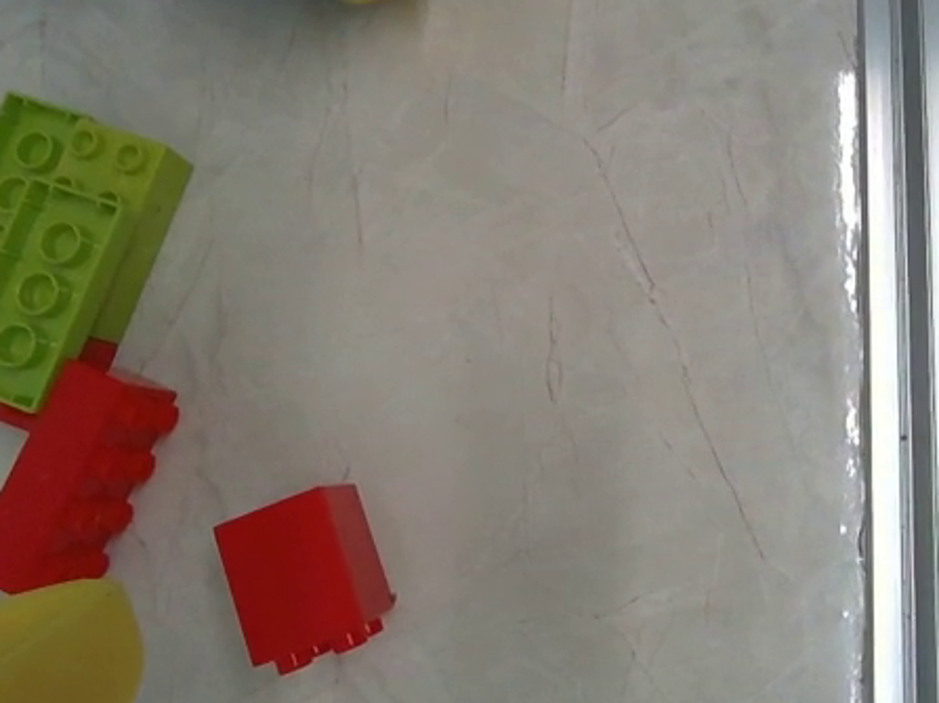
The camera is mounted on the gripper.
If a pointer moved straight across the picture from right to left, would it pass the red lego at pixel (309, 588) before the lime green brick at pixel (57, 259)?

Yes

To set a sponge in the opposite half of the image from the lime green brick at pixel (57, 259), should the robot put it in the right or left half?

Right

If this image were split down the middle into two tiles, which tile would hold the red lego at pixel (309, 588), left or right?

Left

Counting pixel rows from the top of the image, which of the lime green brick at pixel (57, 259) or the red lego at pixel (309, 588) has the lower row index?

The lime green brick

